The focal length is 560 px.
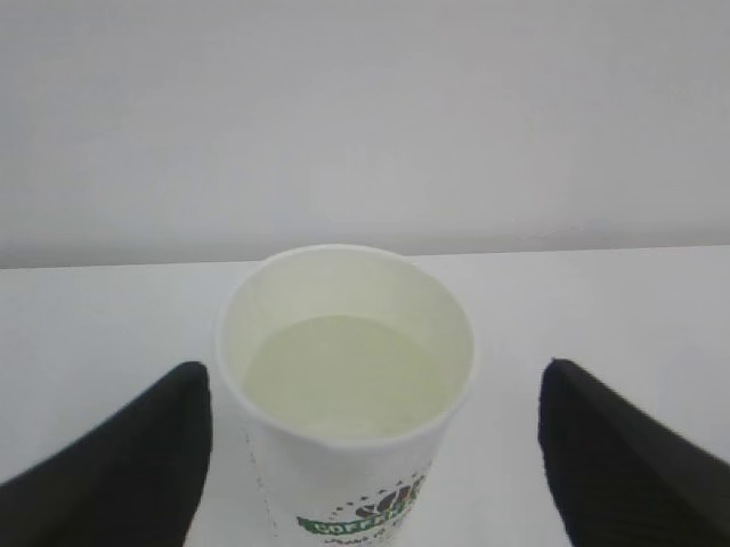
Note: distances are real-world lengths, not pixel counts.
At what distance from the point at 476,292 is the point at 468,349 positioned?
7.84 inches

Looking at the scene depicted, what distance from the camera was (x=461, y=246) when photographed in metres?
0.434

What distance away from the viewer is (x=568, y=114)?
1.225ft

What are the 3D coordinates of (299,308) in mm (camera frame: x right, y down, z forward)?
(-26, 21, 222)

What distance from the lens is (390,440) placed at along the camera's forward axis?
0.495ft

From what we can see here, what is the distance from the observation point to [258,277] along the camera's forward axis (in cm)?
20.2

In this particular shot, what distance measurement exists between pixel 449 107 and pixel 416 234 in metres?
0.101

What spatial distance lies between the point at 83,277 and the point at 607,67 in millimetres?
360

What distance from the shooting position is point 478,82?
1.147 ft

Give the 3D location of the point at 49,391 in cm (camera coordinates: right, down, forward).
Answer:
(-16.3, 7.1, 29.3)

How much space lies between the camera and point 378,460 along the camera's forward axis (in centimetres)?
15.7

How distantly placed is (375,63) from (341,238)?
0.131 meters

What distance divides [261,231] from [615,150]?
255 mm

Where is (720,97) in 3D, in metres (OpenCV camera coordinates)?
(0.239, -0.106, 0.382)

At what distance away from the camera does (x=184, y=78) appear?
32.2 centimetres

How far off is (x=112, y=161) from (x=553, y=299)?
29.6 centimetres

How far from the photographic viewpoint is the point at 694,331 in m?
0.359

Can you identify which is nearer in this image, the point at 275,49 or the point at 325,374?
the point at 325,374

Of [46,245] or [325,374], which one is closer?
[325,374]

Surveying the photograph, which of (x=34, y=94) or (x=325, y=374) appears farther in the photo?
(x=34, y=94)

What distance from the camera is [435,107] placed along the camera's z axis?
35.6cm
